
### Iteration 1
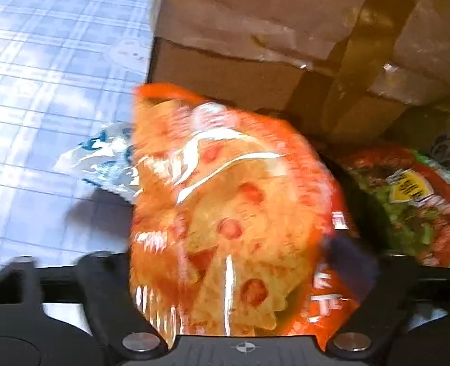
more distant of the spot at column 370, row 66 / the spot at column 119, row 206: spot at column 119, row 206

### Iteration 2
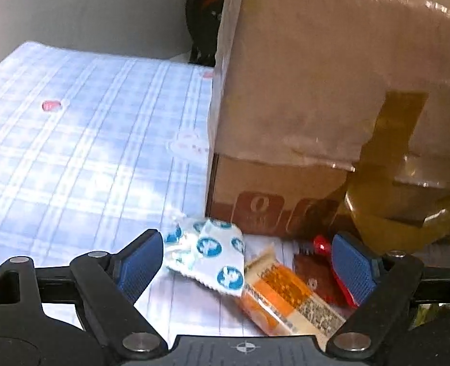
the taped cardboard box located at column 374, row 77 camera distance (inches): 7.1
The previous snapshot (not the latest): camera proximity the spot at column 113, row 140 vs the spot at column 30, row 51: spot at column 113, row 140
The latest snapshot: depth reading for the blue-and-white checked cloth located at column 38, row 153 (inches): 13.3
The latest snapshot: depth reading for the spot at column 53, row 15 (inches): 38.3
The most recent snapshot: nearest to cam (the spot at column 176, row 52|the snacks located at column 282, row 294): snacks located at column 282, row 294
